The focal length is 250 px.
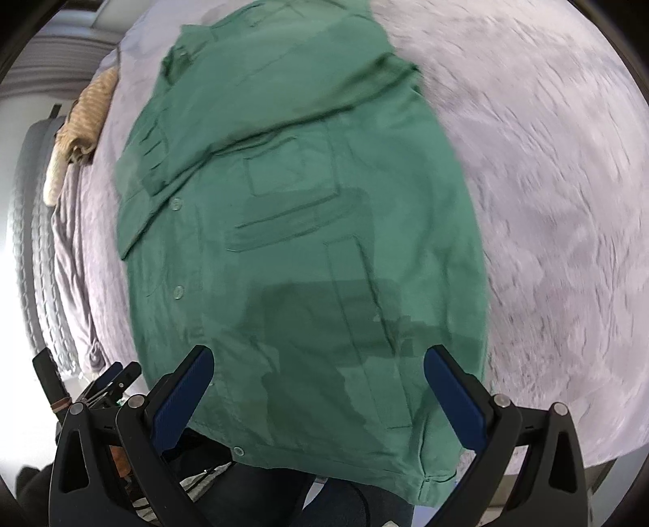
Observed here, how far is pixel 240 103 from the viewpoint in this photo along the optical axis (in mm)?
195

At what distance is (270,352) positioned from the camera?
21.0cm

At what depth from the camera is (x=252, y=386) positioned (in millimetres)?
226

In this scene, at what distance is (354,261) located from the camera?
17.4 cm

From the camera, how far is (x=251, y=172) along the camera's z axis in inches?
8.50

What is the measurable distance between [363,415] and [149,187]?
41.1cm

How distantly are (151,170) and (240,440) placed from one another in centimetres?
41.1

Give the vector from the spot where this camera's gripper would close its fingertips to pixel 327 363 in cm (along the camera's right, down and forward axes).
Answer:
(0.5, 3.4, 5.9)

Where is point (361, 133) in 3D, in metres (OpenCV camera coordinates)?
(0.031, -0.104, 0.162)

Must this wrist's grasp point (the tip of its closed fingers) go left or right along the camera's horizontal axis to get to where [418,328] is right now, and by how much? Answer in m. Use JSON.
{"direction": "right", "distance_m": 0.064}

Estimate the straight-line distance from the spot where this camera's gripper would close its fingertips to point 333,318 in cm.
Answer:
5.5

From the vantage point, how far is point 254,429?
240 millimetres

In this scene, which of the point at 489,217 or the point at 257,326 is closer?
the point at 489,217

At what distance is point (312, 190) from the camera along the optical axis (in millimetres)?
189

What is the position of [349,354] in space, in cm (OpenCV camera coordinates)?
(2.3, 6.0, 17.9)

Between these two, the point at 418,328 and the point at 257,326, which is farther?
the point at 257,326

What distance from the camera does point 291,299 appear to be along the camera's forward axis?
0.655ft

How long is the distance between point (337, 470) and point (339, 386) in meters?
0.105

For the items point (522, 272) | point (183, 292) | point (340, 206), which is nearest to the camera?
point (522, 272)

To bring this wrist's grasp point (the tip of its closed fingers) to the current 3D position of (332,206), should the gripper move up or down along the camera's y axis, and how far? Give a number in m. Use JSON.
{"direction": "up", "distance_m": 0.087}

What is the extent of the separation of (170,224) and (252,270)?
0.547 feet

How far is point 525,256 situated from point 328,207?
0.145m

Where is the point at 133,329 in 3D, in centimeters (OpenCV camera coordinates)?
(-37.0, 11.0, 38.7)

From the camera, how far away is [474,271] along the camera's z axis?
12.9cm

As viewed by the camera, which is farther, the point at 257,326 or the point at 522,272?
the point at 257,326

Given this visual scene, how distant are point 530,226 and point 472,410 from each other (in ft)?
0.402

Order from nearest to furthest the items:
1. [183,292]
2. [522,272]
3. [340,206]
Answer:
[522,272] → [340,206] → [183,292]
